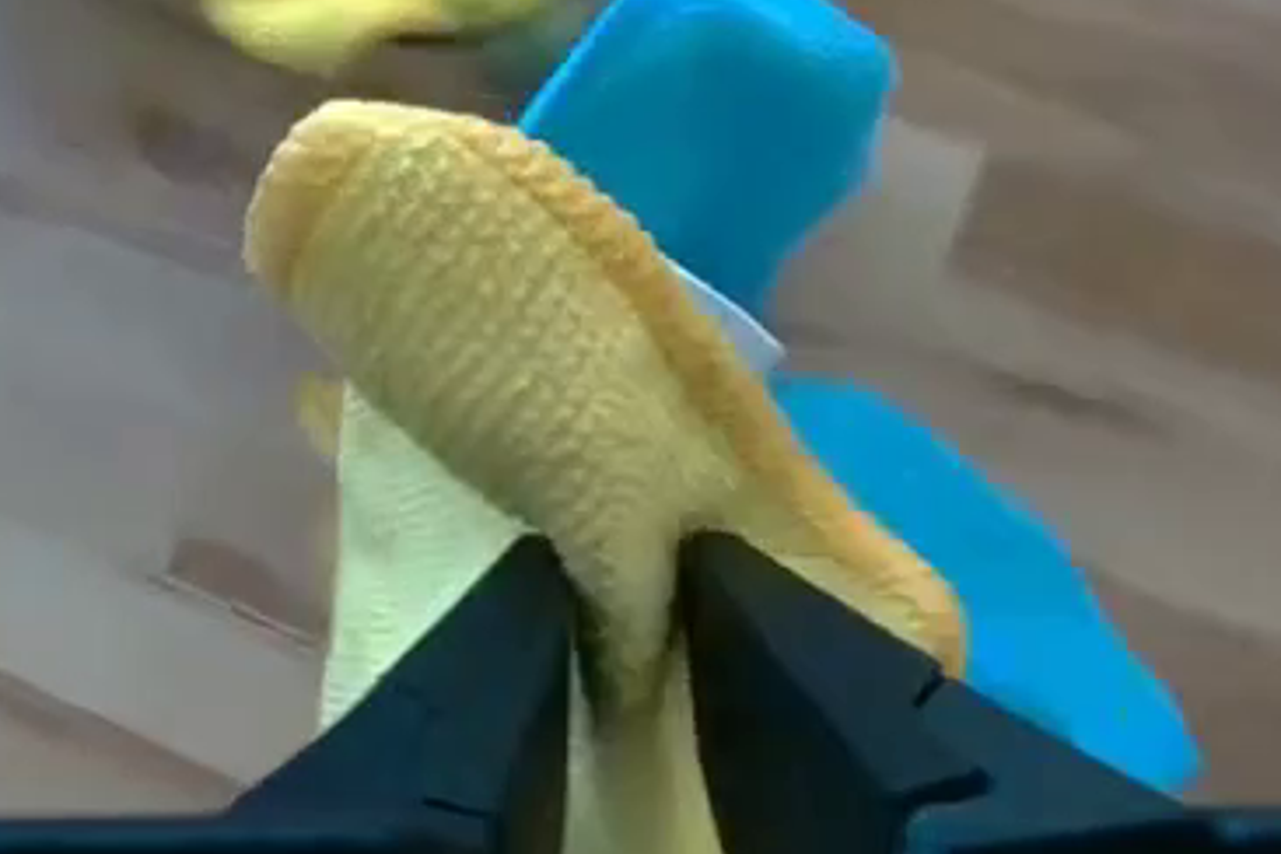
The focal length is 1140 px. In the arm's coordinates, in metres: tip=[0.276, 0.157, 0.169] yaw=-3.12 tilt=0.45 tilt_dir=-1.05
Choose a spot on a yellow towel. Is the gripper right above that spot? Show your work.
Yellow towel: pixel (547, 421)
Where the gripper would land: (641, 580)
Gap right in the image ≈ -0.007 m
Gap up in the image ≈ 0.015 m
Image right, in the arm's axes = (cos(yaw), sin(yaw)) = (cos(-3.12), sin(-3.12)) = (-1.000, -0.022)
Image up, in the arm's axes = (-sin(yaw), cos(yaw)) = (0.022, -1.000)
Move = gap right × image right + gap up × image up = -0.007 × (-1.000, -0.022) + 0.015 × (0.022, -1.000) = (0.007, -0.015) m
Target = tip + move = (0.276, 0.157) + (0.007, -0.015) = (0.283, 0.142) m
Length of the move = √(0.007² + (-0.015)²) = 0.017 m
Lined up (within 0.02 m)? 0.017 < 0.02, so yes
